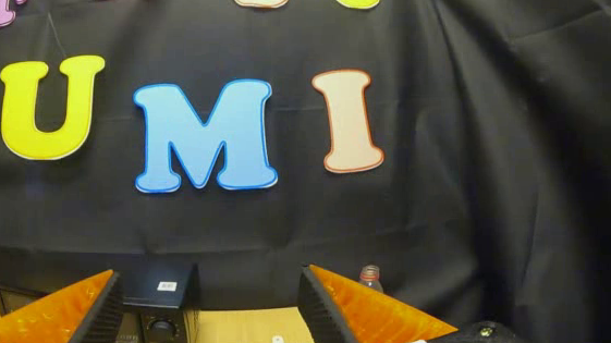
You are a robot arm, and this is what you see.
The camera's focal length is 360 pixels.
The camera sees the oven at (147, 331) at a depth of 0.411 m.
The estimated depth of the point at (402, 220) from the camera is 0.900 m.
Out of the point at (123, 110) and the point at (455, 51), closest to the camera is the point at (123, 110).
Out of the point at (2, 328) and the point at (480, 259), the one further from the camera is the point at (480, 259).
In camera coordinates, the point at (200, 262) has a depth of 0.766 m.
